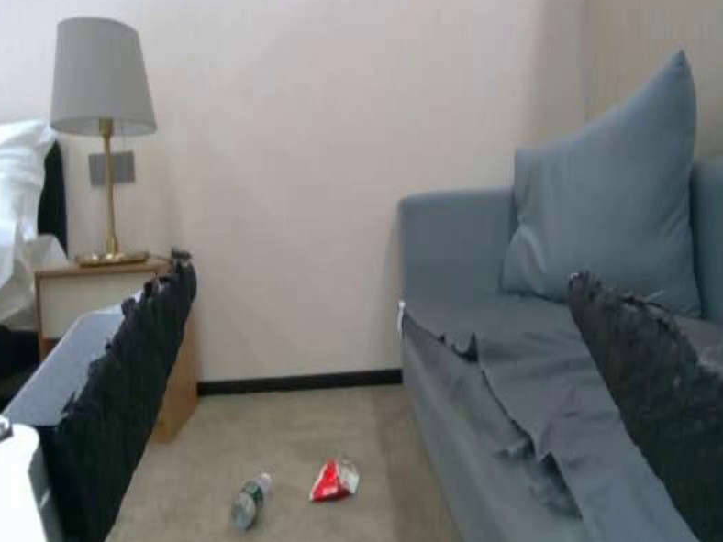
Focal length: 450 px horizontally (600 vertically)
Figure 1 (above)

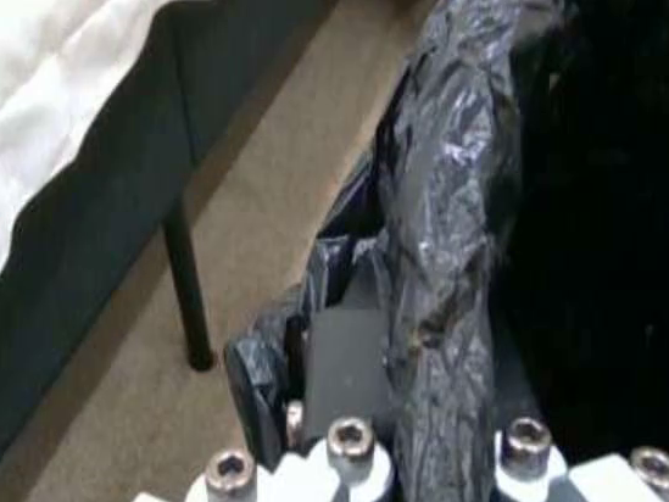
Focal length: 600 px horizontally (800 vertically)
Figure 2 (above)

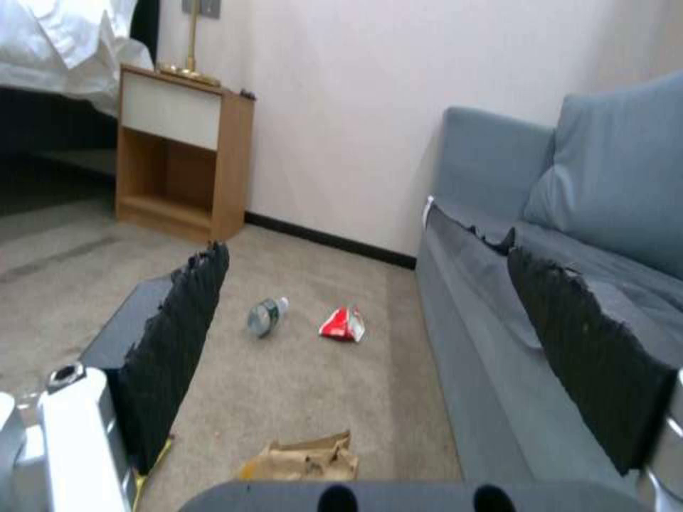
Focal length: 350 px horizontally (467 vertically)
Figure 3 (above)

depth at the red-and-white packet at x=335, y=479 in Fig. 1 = 1.15 metres
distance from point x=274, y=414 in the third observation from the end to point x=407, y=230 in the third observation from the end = 0.71 metres
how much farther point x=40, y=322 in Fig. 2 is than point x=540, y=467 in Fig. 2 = 0.27 metres
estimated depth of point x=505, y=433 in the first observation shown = 0.60 metres
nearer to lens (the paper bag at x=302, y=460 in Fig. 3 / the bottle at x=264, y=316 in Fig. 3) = The paper bag
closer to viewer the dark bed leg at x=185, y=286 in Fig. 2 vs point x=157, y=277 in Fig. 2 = The dark bed leg at x=185, y=286 in Fig. 2
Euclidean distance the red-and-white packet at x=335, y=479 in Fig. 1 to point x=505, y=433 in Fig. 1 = 0.65 metres
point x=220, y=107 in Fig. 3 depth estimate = 1.22 metres
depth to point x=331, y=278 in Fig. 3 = 1.34 metres
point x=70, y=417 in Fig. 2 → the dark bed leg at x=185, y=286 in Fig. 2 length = 0.16 metres
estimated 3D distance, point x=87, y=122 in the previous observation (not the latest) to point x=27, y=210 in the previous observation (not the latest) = 0.06 metres
